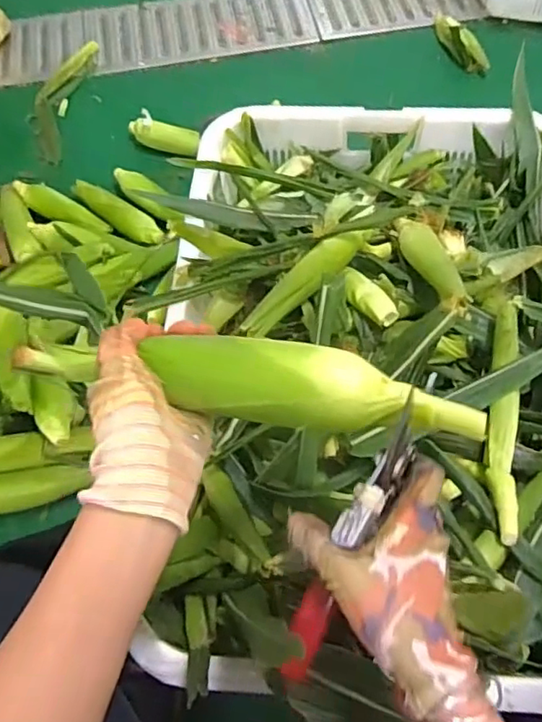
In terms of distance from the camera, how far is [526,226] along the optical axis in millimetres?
699

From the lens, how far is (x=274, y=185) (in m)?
0.76

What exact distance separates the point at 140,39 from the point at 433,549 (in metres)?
1.45

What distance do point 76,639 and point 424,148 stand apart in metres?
0.70

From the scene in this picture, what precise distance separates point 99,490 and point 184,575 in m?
0.19

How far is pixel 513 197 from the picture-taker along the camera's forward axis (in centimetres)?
70.9

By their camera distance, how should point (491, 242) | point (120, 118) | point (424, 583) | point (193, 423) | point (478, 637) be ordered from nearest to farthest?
1. point (424, 583)
2. point (193, 423)
3. point (478, 637)
4. point (491, 242)
5. point (120, 118)

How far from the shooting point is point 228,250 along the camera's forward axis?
0.62 meters

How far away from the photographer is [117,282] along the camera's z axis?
38.49 inches

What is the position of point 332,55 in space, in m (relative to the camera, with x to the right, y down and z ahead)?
(0.155, -0.754, 1.384)

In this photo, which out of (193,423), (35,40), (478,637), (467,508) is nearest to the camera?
(193,423)

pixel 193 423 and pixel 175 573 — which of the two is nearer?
pixel 193 423

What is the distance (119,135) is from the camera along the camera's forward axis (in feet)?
4.14

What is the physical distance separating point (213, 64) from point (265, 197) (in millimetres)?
827

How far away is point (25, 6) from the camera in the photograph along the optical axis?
1.67 meters

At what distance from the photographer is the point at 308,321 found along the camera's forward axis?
1.976ft

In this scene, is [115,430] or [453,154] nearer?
[115,430]

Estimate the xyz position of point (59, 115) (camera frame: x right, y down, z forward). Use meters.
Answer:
(-0.460, -0.545, 1.281)

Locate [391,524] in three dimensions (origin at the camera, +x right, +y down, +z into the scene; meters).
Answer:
(0.076, 0.100, 0.356)

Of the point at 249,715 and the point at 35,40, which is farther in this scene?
the point at 35,40

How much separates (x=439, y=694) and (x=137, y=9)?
1.62 m

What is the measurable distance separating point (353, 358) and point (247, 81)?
4.108 ft

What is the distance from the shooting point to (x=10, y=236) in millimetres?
1114
